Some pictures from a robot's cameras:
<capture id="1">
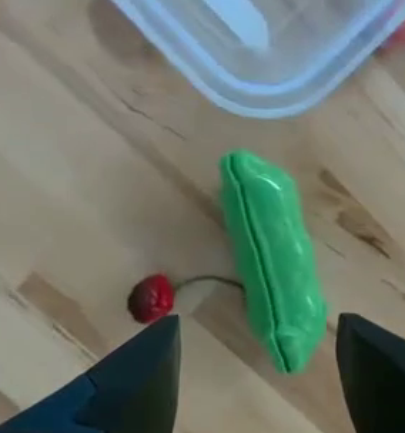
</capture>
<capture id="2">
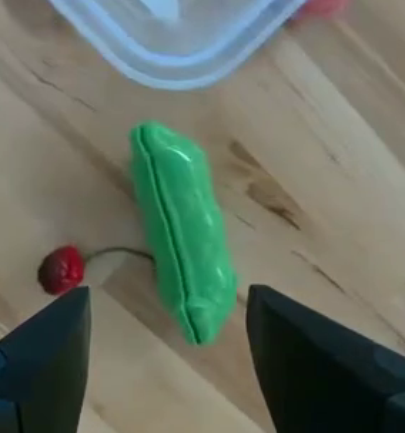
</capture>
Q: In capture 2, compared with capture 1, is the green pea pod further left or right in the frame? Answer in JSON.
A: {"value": "left"}
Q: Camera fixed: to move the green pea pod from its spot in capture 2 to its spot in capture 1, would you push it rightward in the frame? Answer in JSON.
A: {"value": "yes"}
